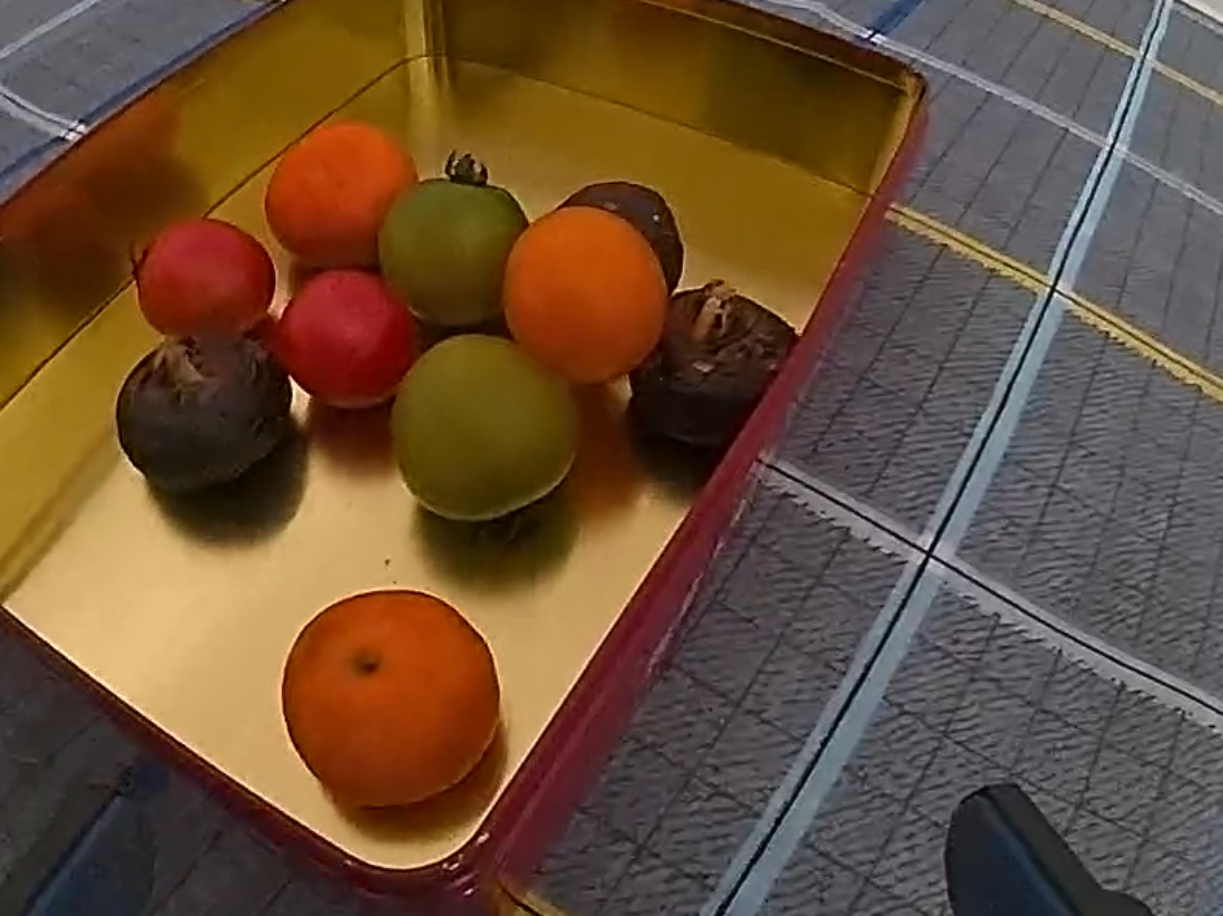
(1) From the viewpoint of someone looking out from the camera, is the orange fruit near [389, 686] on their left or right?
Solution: left
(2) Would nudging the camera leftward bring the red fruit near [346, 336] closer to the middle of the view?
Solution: yes
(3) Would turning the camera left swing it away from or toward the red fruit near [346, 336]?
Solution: toward
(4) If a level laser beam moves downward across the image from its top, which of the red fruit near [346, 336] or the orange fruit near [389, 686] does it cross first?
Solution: the red fruit
